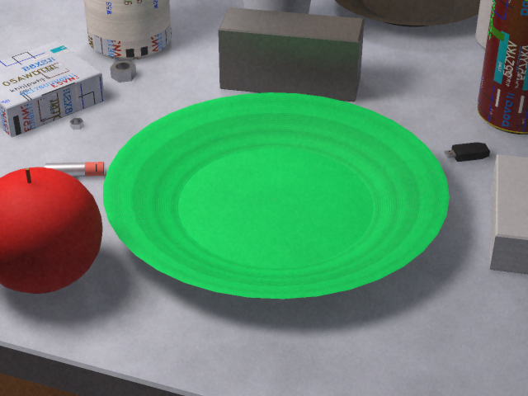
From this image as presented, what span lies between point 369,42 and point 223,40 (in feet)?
0.534

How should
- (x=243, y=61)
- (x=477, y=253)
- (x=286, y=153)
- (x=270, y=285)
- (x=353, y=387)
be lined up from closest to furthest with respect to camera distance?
(x=353, y=387) → (x=270, y=285) → (x=477, y=253) → (x=286, y=153) → (x=243, y=61)

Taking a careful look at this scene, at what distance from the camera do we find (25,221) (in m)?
0.621

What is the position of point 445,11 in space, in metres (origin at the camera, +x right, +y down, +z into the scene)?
(0.175, -0.179, 0.984)

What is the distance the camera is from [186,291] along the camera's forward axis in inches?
26.42

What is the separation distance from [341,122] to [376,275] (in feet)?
0.621

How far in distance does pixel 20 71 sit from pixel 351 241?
32.3cm

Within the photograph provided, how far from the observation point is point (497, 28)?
2.562 feet

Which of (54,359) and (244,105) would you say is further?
(244,105)

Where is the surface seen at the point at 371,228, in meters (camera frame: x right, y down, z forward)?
(0.075, 0.022, 0.716)

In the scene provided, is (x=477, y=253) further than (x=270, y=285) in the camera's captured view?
Yes

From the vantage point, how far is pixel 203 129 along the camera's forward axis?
2.622ft

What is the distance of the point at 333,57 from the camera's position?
83.6cm

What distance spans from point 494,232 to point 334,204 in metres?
0.119

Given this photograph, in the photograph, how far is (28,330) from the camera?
0.642 metres

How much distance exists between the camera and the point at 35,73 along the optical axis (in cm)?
84.0

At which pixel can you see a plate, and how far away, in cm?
(275,195), 74.8 cm

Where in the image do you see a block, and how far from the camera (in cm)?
[290,53], 84.1 cm

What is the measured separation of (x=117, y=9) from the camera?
0.879 m
